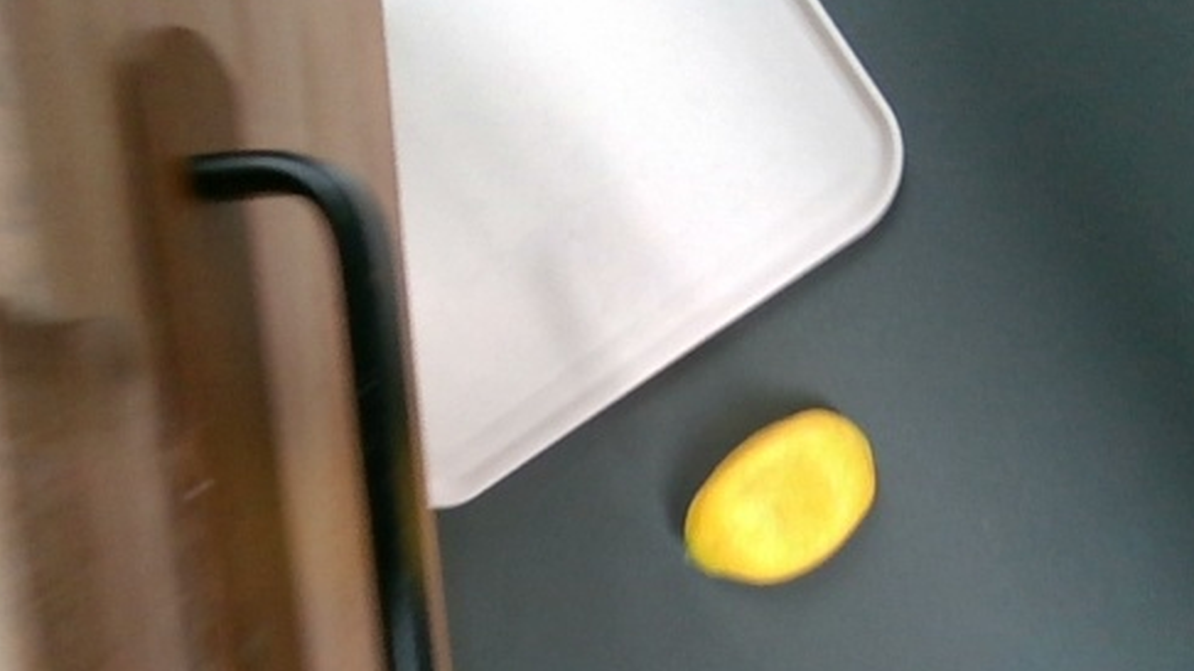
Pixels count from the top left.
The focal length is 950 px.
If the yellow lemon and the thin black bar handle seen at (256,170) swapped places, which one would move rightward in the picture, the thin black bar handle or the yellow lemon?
the thin black bar handle

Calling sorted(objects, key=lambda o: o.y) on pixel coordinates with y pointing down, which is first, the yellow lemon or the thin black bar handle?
the thin black bar handle

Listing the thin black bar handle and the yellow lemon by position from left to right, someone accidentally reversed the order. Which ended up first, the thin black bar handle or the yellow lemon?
the yellow lemon

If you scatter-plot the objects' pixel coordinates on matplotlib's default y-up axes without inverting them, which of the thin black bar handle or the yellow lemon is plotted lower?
the thin black bar handle

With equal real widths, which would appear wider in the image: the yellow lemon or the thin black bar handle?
the thin black bar handle

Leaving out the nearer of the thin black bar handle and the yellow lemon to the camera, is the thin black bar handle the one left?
no

